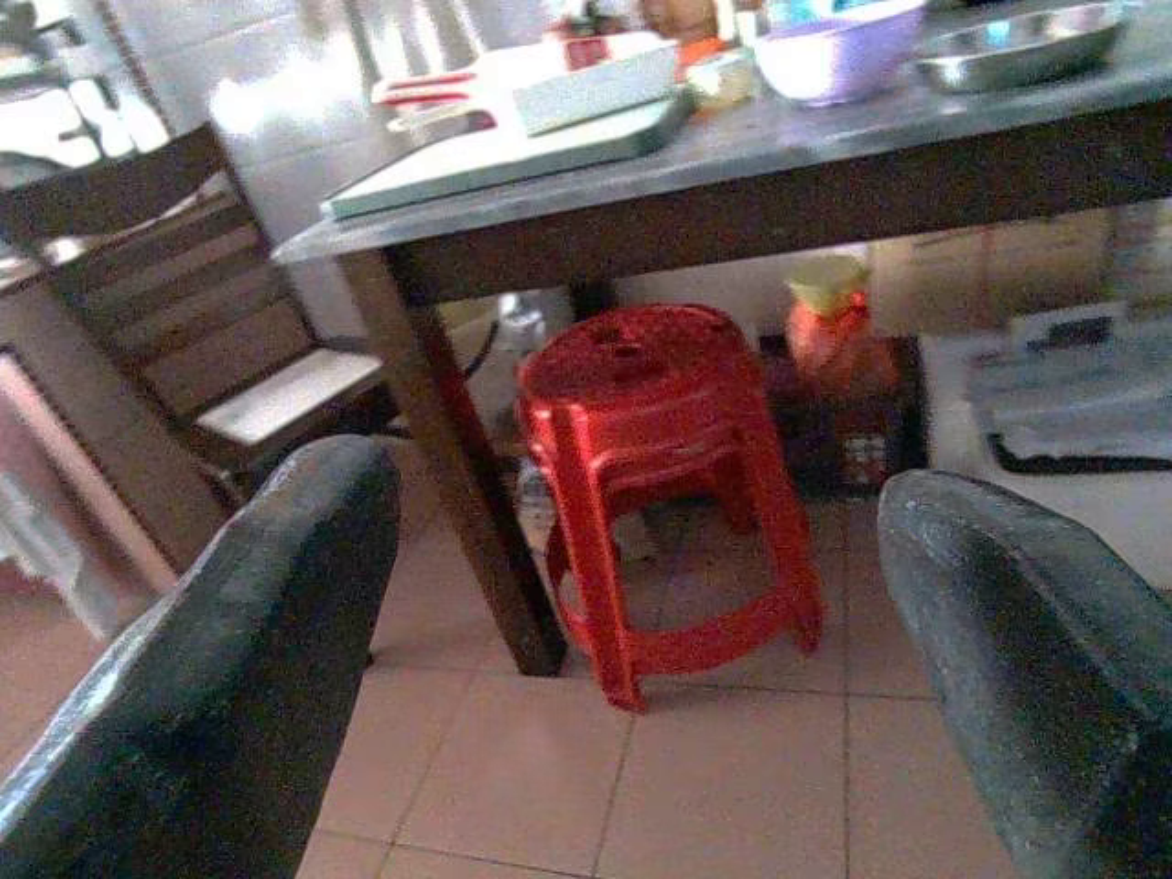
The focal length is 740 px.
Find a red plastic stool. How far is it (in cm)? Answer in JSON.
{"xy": [641, 407], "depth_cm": 80.2}
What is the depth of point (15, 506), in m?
1.312
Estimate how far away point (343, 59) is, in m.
1.247
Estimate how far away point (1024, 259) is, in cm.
96.0
